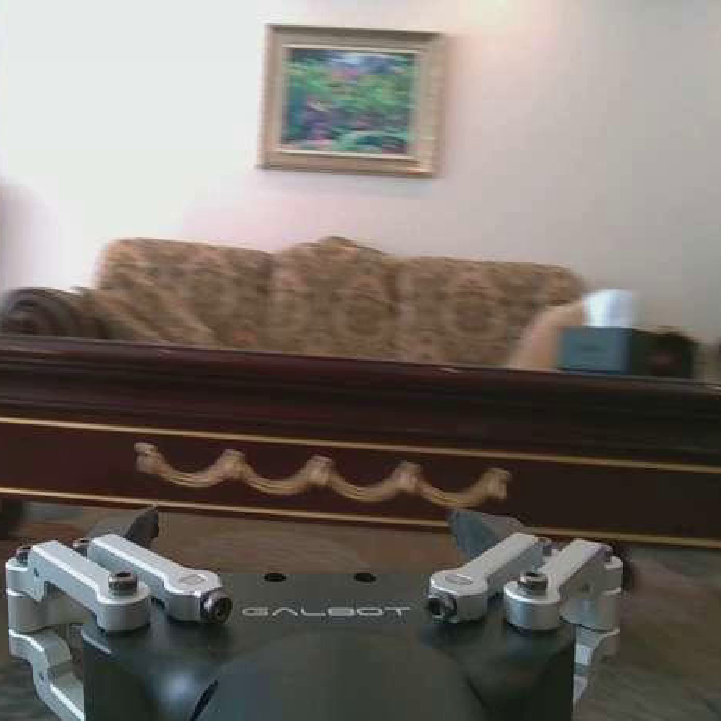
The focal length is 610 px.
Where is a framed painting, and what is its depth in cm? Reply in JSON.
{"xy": [353, 94], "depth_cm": 280.6}
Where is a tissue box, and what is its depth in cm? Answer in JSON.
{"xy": [589, 350], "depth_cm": 108.5}
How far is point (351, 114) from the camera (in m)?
2.812
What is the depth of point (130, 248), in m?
2.619
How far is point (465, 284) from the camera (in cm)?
250.8
